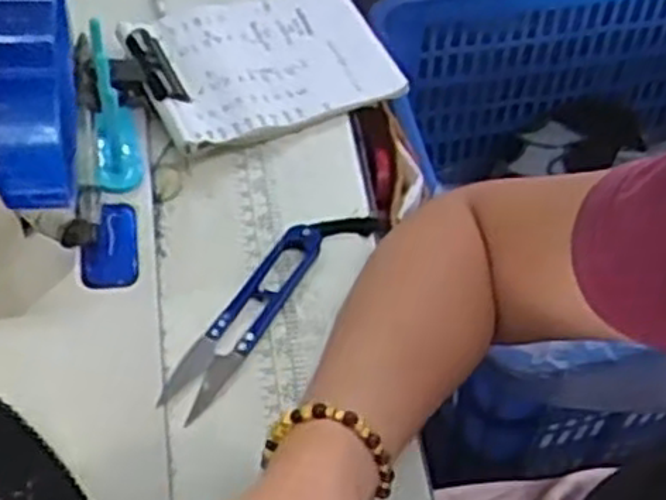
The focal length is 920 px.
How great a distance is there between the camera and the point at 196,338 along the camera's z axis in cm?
46.3

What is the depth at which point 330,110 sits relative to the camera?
54.6 centimetres

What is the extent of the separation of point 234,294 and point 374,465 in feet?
0.608

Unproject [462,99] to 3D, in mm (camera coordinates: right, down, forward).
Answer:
(152, -177, 1077)

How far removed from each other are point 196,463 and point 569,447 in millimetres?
543

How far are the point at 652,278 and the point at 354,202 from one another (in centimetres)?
21.2

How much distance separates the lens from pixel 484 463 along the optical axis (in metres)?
0.861

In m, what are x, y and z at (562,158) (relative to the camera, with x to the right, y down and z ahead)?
(0.280, -0.111, 1.112)

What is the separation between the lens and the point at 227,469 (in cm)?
42.4

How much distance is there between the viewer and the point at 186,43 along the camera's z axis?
57.1 centimetres

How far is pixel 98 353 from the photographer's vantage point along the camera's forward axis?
452 mm

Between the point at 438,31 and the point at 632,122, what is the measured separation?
319mm

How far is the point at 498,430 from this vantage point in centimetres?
78.8

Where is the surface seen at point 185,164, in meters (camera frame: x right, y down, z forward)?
(-0.084, -0.049, 0.529)

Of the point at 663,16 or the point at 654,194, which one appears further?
the point at 663,16

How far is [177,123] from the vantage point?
0.528 meters

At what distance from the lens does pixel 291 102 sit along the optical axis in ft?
1.815

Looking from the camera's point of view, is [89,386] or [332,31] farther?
[332,31]

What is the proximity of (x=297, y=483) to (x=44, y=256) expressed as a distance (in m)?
0.204

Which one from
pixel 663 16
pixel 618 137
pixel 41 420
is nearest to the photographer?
pixel 41 420

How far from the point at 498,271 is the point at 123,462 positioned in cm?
19.2

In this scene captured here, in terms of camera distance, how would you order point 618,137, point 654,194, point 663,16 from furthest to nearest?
point 618,137, point 663,16, point 654,194

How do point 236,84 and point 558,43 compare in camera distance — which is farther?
point 558,43
